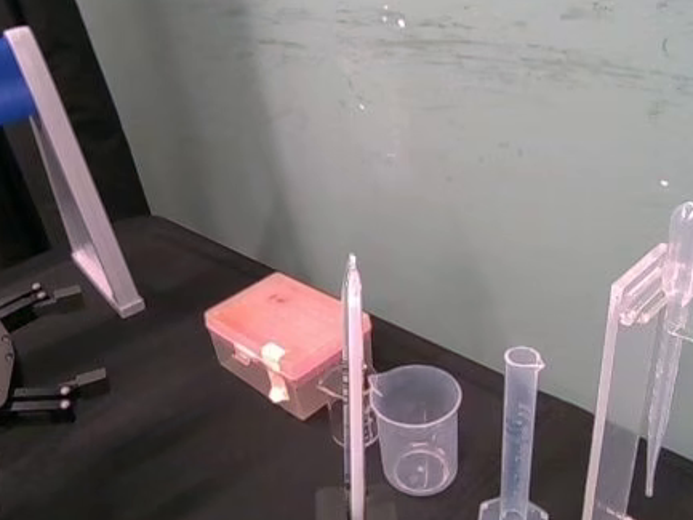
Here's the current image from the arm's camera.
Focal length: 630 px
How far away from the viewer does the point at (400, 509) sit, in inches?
Approx. 15.7 in

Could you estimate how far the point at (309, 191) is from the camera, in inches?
Approx. 41.5 in

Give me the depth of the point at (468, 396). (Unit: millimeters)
Approx. 482 mm

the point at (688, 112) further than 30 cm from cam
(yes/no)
Yes

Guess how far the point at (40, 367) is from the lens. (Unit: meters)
Approx. 0.578 m

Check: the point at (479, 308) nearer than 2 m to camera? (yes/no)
Yes

